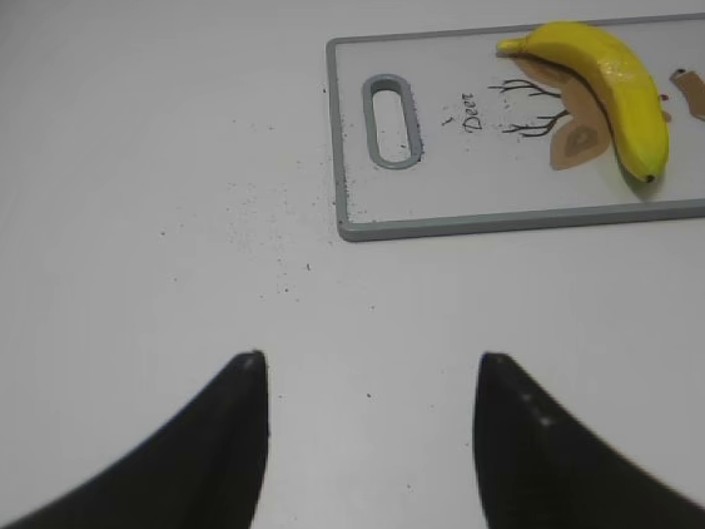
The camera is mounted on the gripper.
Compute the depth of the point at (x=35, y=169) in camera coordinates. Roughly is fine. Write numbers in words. Four hundred seventy-four millimetres.
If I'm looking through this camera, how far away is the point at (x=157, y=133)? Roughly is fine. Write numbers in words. Four hundred ninety millimetres.
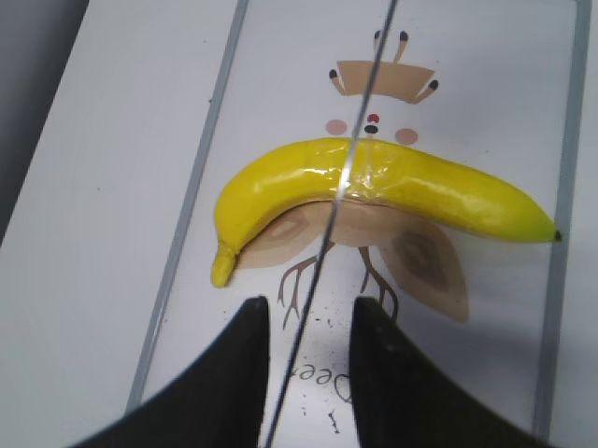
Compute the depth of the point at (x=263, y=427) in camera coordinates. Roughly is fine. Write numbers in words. Two hundred fifty-one millimetres.
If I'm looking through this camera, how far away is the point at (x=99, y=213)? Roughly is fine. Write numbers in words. Three hundred millimetres.
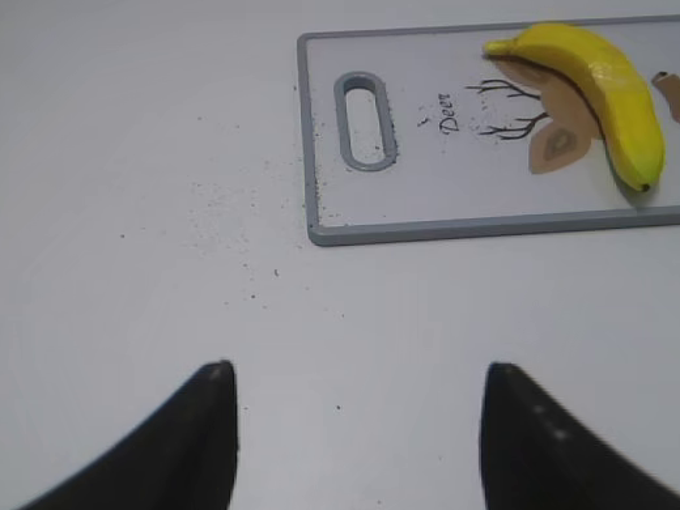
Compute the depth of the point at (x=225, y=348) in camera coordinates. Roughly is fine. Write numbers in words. Three hundred seventy-two millimetres.
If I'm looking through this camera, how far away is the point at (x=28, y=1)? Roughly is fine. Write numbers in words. Six hundred millimetres.
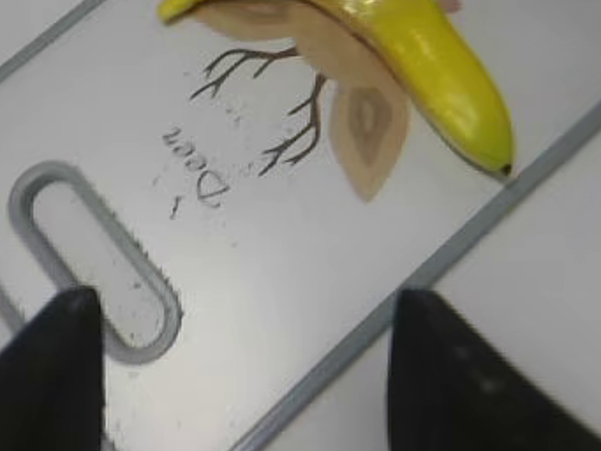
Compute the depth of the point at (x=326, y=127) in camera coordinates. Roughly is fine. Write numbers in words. Four hundred three millimetres.
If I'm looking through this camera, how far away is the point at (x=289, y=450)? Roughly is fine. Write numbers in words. Three hundred eighty-two millimetres.
